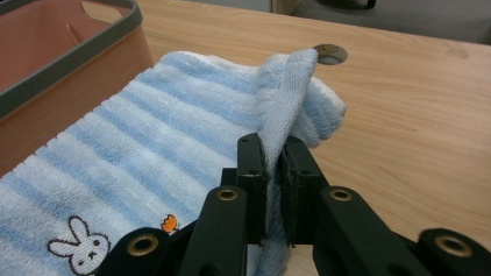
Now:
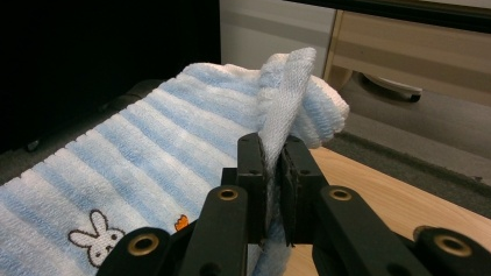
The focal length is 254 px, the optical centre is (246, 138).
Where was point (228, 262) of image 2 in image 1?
on the gripper
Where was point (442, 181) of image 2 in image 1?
hidden
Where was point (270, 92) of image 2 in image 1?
moved
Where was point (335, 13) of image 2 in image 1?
out of view
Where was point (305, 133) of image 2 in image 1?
moved
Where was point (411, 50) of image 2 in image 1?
out of view
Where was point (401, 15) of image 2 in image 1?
out of view
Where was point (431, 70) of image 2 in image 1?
out of view
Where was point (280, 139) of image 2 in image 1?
moved
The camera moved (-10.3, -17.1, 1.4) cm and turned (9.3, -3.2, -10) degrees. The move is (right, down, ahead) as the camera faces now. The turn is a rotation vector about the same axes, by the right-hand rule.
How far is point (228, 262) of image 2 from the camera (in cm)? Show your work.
Match in image 1: it moves with the camera, so can't triangulate
Estimated depth: about 4.9 cm
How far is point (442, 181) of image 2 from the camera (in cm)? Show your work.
Match in image 1: hidden, so can't triangulate
Estimated depth: about 114.8 cm
